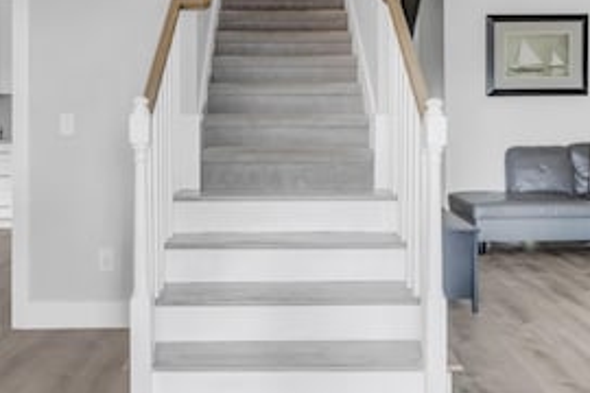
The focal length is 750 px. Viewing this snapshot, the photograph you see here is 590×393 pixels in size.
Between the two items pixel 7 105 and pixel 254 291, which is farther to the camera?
pixel 7 105

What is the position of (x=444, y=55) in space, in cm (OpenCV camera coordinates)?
(131, -125, 656)

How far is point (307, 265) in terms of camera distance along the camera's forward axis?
335cm

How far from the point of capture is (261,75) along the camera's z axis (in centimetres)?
481

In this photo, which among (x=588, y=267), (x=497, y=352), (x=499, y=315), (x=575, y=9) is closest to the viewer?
(x=497, y=352)

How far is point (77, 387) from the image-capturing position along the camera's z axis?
3182mm

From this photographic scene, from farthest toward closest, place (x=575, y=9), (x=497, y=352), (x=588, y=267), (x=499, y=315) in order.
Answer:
(x=575, y=9) > (x=588, y=267) > (x=499, y=315) > (x=497, y=352)

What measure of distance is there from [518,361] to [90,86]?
98.9 inches

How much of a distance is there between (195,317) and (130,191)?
43.5 inches

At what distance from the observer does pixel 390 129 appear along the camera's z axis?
395 centimetres

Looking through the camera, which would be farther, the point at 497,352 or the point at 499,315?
the point at 499,315

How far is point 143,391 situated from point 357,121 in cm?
200

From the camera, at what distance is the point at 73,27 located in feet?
12.8

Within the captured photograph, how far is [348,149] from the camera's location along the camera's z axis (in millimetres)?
4193

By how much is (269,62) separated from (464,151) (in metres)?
2.51

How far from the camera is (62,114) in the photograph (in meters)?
3.93

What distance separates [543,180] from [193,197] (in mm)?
3791

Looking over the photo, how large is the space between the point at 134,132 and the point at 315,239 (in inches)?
41.2

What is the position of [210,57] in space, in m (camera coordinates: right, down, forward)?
(-0.54, -0.89, 4.73)

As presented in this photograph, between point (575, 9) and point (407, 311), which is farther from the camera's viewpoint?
point (575, 9)

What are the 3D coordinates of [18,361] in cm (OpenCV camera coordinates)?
(-127, 74, 350)

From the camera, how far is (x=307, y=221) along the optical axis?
3.59 meters

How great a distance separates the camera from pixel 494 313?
14.3 feet
